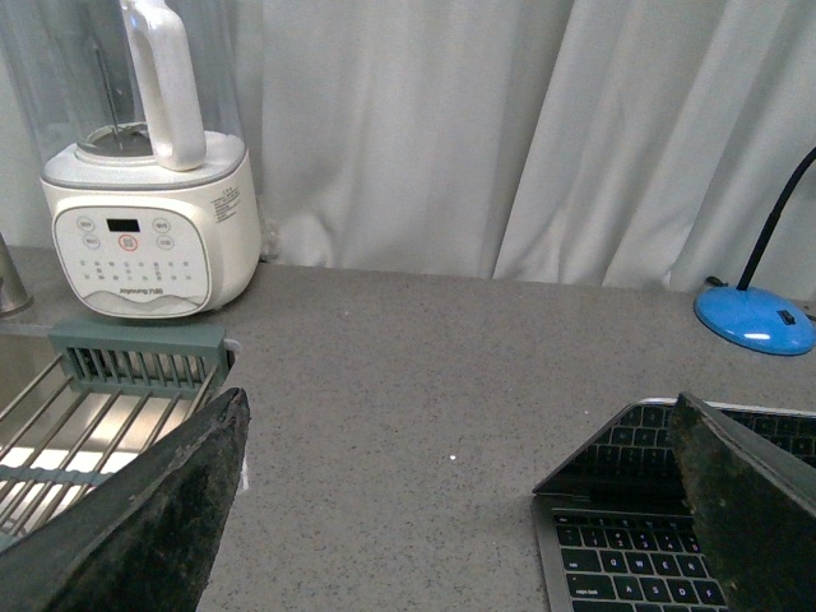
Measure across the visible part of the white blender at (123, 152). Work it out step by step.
Real size ≈ 21.2 cm
Opposite edges: (42, 166), (239, 133)
Apparent size = √((239 − 42)² + (166 − 133)²) = 200 px
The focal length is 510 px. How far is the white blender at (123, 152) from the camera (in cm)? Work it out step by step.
Distance from the camera = focal length × real size / apparent size = 510 × 21.2 / 200 = 54.1 cm
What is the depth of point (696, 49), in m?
0.55
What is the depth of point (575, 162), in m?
0.63
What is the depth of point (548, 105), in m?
0.58
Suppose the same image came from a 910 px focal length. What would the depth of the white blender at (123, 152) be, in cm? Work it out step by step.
Distance from the camera = focal length × real size / apparent size = 910 × 21.2 / 200 = 96.5 cm
